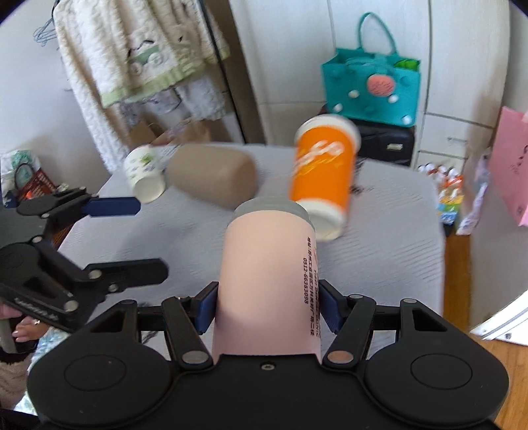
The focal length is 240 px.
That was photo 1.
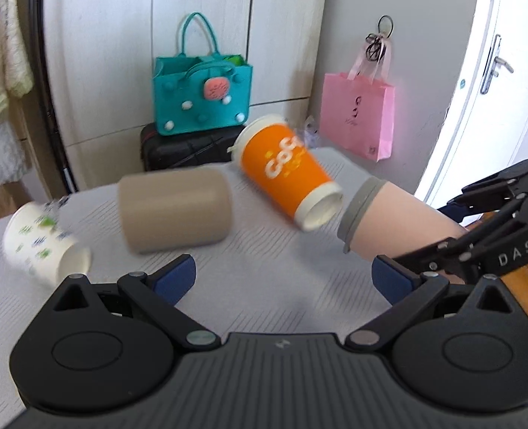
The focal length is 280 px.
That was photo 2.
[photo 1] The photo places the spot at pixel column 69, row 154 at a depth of 103.4 cm.
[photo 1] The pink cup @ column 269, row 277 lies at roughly 11.4 cm from the camera.
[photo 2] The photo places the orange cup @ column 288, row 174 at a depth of 29.7 cm.
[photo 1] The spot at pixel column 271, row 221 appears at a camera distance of 13.6 cm.
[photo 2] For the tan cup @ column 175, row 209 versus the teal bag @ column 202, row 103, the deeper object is the teal bag.
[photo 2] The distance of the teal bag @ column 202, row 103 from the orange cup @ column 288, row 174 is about 55.4 cm.
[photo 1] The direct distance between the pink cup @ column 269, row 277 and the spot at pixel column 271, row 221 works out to 3.5 cm.
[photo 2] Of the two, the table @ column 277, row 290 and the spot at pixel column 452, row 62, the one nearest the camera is the table @ column 277, row 290.
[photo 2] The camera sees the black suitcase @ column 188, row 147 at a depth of 78.4 cm.
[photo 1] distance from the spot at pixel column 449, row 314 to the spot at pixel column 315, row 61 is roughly 110.2 cm
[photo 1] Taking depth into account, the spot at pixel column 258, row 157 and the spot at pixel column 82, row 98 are 83.4 cm apart.
